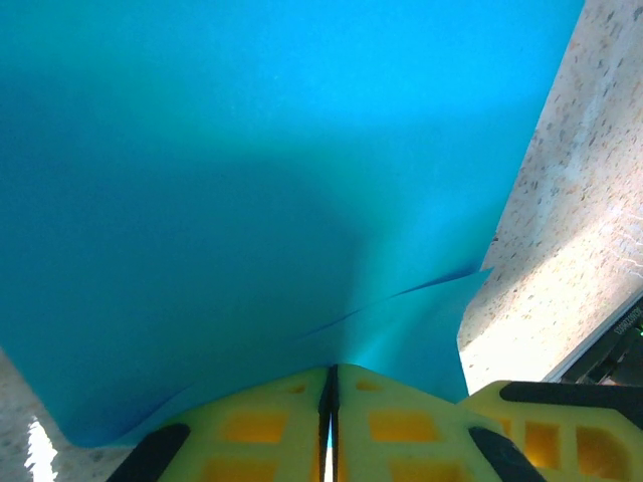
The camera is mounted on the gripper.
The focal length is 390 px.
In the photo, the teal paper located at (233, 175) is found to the left of the gripper.
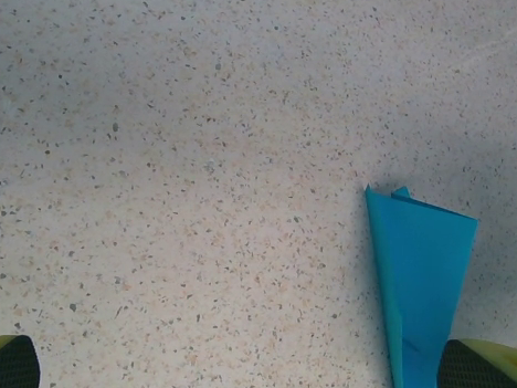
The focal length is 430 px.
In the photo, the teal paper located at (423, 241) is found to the right of the gripper.
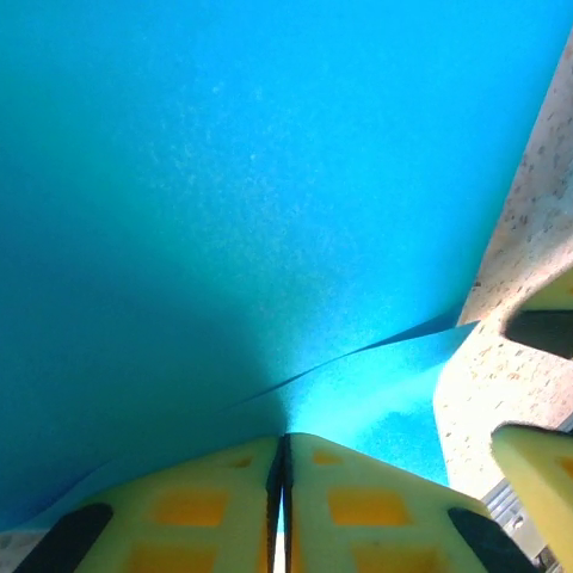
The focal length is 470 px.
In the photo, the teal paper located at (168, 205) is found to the left of the gripper.
